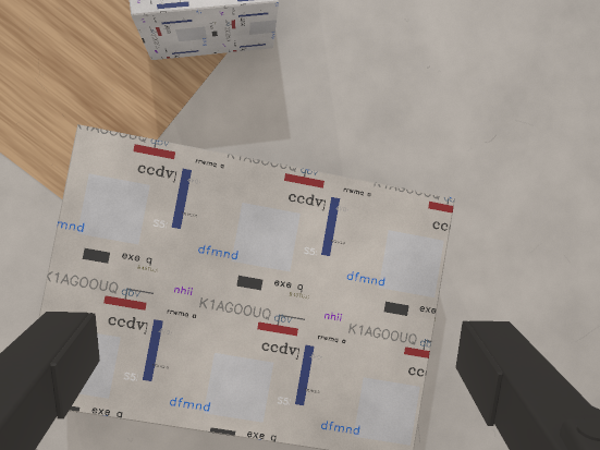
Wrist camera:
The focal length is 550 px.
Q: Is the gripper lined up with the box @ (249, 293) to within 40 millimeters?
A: no
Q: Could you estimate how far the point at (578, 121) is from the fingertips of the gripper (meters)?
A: 0.432 meters
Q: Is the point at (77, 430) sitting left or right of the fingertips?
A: left
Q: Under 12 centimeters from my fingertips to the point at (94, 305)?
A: no
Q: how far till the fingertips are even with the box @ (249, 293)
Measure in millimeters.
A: 210 millimeters
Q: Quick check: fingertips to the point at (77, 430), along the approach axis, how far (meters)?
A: 0.240 meters
